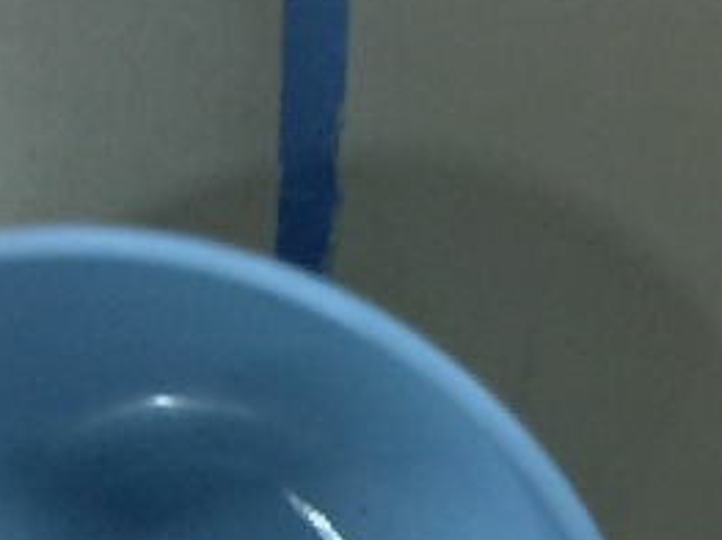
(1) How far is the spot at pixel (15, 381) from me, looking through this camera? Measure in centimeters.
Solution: Approximately 20.0 centimeters.
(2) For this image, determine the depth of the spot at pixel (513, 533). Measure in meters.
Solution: Approximately 0.194 meters.
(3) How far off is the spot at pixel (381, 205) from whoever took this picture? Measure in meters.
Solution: Approximately 0.199 meters.
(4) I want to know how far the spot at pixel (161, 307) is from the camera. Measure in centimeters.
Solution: Approximately 19.1 centimeters.
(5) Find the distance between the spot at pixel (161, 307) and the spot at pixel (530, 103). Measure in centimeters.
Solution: Approximately 6.3 centimeters.
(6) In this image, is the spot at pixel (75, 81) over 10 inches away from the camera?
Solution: No.
